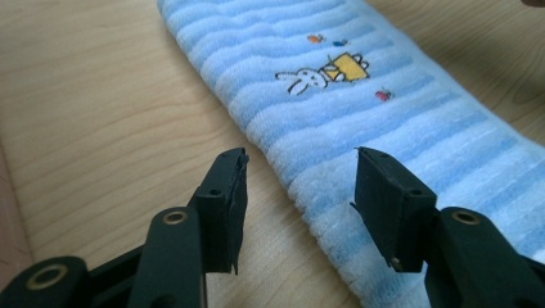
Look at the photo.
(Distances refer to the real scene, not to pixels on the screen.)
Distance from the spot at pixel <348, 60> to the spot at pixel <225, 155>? Approximately 5 inches.
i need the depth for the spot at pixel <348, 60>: Approximately 7 inches.
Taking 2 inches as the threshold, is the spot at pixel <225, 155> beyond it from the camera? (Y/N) Y.
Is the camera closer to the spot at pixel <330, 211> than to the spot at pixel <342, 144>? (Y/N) Y.
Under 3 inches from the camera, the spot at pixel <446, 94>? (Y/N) N.
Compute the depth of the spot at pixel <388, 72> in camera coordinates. Approximately 7 inches.
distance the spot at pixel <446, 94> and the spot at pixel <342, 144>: Approximately 3 inches.
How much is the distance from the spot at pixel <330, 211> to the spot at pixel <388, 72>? Approximately 4 inches.
